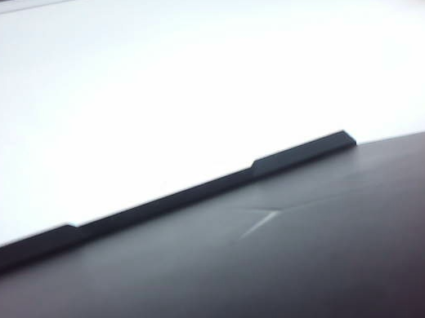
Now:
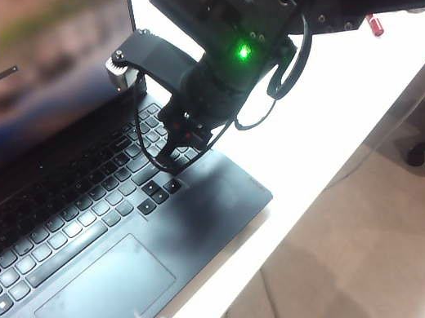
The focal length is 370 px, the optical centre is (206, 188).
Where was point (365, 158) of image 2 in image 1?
out of view
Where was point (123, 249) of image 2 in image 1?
out of view
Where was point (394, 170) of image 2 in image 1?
out of view
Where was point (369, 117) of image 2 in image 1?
out of view
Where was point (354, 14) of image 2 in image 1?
moved
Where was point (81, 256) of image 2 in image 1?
out of view
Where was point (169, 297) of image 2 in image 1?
out of view
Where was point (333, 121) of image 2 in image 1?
out of view
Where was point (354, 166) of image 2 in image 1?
out of view
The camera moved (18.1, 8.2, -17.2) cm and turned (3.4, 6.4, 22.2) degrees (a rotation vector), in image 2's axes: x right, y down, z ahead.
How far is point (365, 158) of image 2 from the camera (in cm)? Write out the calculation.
In image 1: out of view, so can't triangulate
Estimated depth ≈ 149.8 cm
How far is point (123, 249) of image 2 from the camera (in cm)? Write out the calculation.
In image 1: out of view, so can't triangulate
Estimated depth ≈ 40.4 cm
